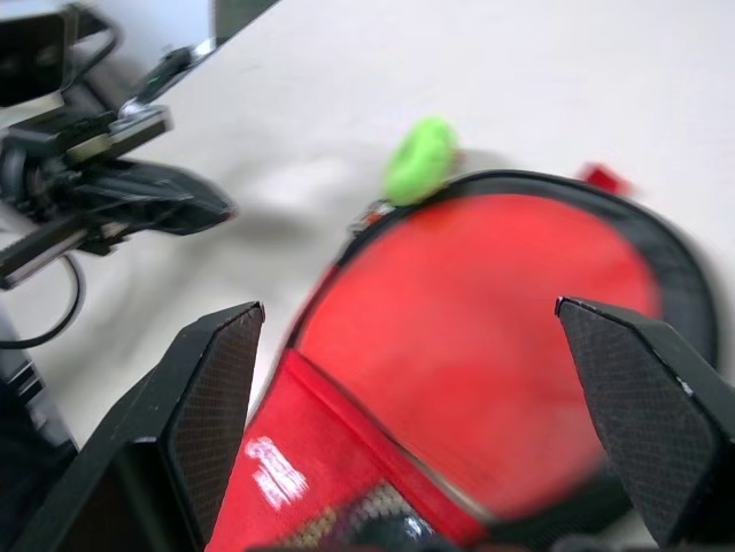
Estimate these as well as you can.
Depth reading at point (296, 316), in m? Tell me briefly. -> Around 0.256 meters.
Tell me the distance from the viewpoint to point (625, 409). (in m) Tell me briefly. -> Close to 0.078 meters.
How far does point (219, 503) lie from the point of view of this shot, in m? Tell me briefly. -> Roughly 0.075 meters from the viewpoint.
Tell me if point (691, 421) is beyond 0.027 meters from the camera. Return a boolean. -> true
What is the depth value of point (170, 466), in m? Tell me briefly. -> Depth: 0.060 meters.
Camera distance of point (211, 523), in m? Tell me briefly. -> Maybe 0.071 meters.
